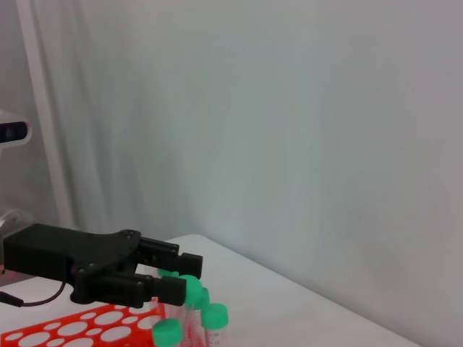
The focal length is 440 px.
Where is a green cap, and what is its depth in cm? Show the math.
Pixel: (214, 314)
Opposite edges: (201, 316), (228, 316)
Size in pixels = 228 - 201 = 27 px
Real size ≈ 2.1 cm
Distance from the camera = focal length × real size / size in pixels = 440 × 2.1 / 27 = 34.2 cm
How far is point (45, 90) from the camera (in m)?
1.57
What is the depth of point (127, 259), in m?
0.33
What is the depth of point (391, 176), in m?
0.46
